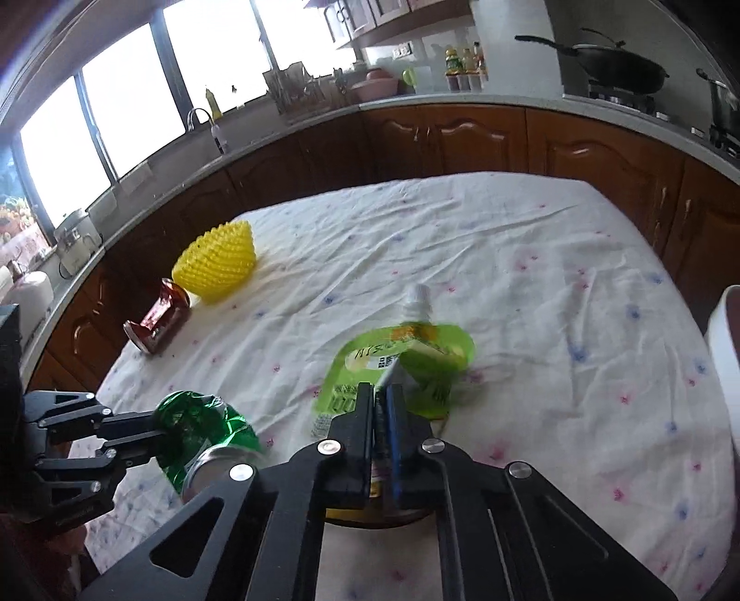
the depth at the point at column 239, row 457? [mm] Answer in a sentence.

The distance between the lens and the point at column 239, row 457 is 123 mm.

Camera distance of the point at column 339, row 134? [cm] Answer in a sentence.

Measured from the camera, the point at column 339, row 134 is 119.1 cm away.

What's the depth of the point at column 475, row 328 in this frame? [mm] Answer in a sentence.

The depth of the point at column 475, row 328 is 187 mm.

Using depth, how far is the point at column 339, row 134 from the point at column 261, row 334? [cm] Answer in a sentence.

The estimated distance from the point at column 261, row 334 to the point at column 339, row 134 is 132.3 cm.

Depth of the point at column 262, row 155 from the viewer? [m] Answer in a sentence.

Relative to the camera, the point at column 262, row 155 sits at a depth of 1.073 m.

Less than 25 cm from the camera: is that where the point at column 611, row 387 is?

Yep.

